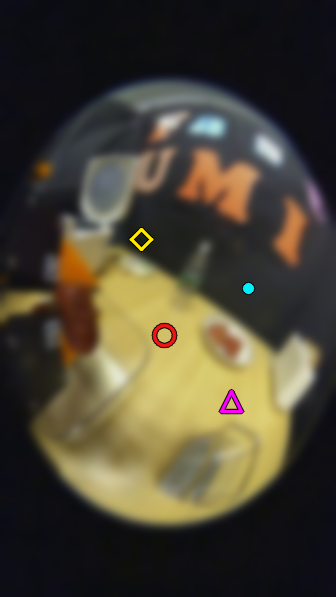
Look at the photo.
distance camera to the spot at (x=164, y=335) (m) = 0.352
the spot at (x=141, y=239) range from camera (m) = 0.819
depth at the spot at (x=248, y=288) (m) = 0.531
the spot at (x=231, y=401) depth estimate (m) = 0.232
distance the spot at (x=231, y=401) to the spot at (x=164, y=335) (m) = 0.239
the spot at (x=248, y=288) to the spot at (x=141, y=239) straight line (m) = 0.690
